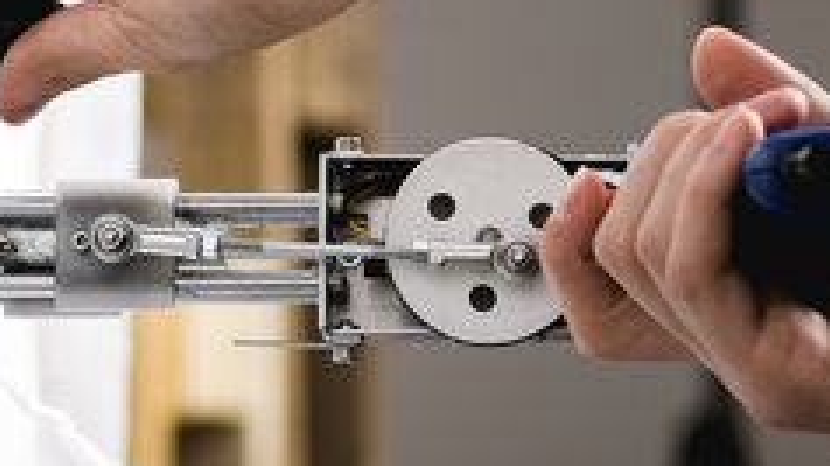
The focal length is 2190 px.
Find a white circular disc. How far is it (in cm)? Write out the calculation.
Pixel: (478, 215)
Endpoints: (471, 341), (485, 138)
Size in pixels = √((485 - 471)² + (341 - 138)²) = 203 px
Real size ≈ 6.3 cm
Distance = focal length × real size / size in pixels = 2190 × 6.3 / 203 = 68.0 cm
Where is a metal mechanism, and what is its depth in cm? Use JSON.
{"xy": [229, 243], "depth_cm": 68.8}
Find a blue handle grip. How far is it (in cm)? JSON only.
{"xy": [821, 204], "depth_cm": 59.6}
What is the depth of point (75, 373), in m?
0.927
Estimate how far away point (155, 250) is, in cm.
67.9
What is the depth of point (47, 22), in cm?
77.5
